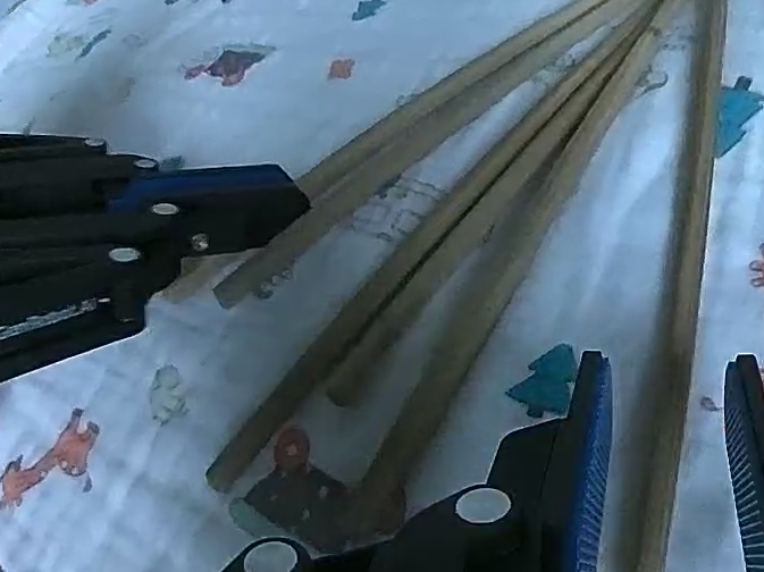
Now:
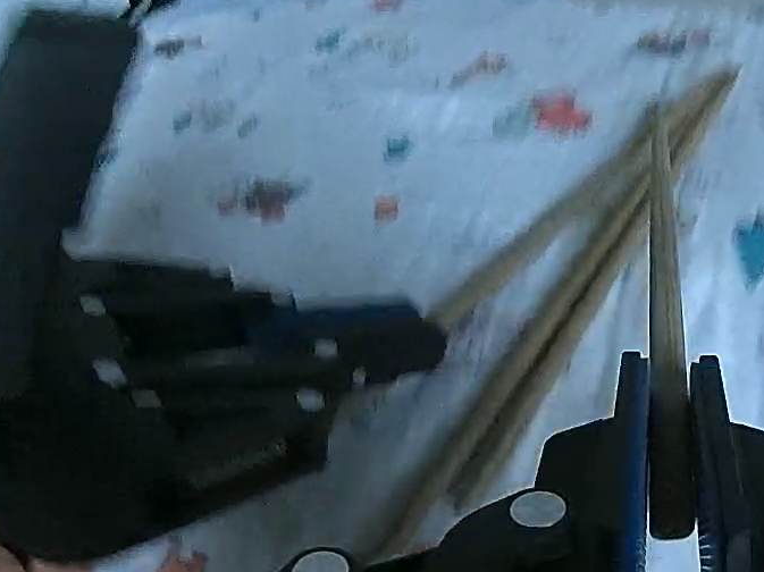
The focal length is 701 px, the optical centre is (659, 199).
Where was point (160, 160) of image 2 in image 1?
[145, 33]
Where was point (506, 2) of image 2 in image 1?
out of view
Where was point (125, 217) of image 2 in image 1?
[99, 88]
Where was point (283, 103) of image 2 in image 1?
out of view
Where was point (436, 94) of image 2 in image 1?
out of view
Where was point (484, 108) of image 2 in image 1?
out of view
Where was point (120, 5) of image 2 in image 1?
out of view
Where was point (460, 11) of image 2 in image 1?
out of view
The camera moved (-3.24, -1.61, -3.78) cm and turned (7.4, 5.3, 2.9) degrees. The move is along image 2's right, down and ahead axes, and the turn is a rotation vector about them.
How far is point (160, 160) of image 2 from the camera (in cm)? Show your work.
In image 1: (145, 33)
Lens distortion: too large to triangulate
Depth by eye ≈ 31.6 cm
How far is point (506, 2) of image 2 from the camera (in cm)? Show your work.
In image 1: out of view, so can't triangulate
Depth by eye ≈ 42.2 cm
